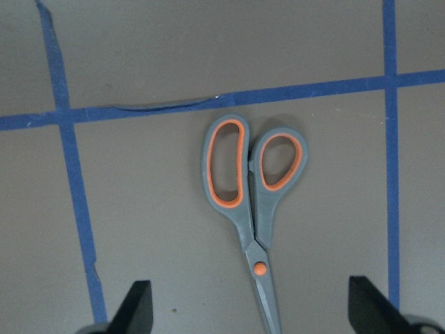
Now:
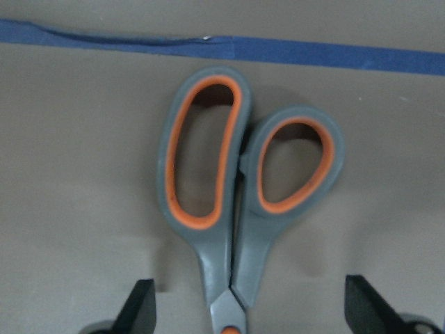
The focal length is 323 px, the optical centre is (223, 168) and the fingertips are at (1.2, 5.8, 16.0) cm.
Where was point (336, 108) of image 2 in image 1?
[299, 122]
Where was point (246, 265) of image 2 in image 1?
[262, 223]
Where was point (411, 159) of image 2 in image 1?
[348, 145]
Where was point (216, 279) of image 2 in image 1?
[246, 235]
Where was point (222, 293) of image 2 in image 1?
[251, 242]
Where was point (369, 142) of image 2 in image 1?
[322, 139]
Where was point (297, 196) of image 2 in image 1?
[285, 178]
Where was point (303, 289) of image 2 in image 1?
[298, 232]
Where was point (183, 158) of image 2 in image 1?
[214, 168]
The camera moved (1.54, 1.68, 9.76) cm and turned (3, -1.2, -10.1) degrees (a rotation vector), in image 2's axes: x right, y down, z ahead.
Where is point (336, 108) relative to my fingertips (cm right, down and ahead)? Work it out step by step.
In image 1: (299, 122)
Lens distortion: small
With the camera's turn undone = (299, 122) rotated by (-3, 1.2, 10.1) degrees = (311, 153)
Disparity in y = 153 - 108 = 45 px
Pixels from centre = 153 - 168 = -15 px
Depth = (focal length · move down - pixels from centre · move ahead) / disparity = (323 · 1.68 - (-15) · 9.76) / 45 = (542.64 - (-146.4)) / 45 = 689.04 / 45 = 15.3 cm
Right of the camera = (x - centre x) · depth / focal length = (336 - 223) · 15.3 / 323 = 5.4 cm
Down from the camera = (y - centre y) · depth / focal length = (108 - 168) · 15.3 / 323 = -2.8 cm
Offset = (right, down, depth) - fingertips = (5.4, -2.8, 15.3) - (1.2, 5.8, 16.0) = (4.2, -8.6, -0.7) cm
If I closed now, would that point be between the fingertips? no
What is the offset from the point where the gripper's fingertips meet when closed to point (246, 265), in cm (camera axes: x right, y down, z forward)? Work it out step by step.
In image 1: (262, 223)
Lens distortion: small, but there's too little parallax to triangulate reliably
Depth ≈ 14.2 cm
Right of the camera = (x - centre x) · depth / focal length = (246 - 223) · 14.2 / 323 = 1.0 cm
Down from the camera = (y - centre y) · depth / focal length = (265 - 168) · 14.2 / 323 = 4.3 cm
Offset = (right, down, depth) - fingertips = (1.0, 4.3, 14.2) - (1.2, 5.8, 16.0) = (-0.2, -1.5, -1.8) cm
If I closed now, would that point be between the fingertips? maybe
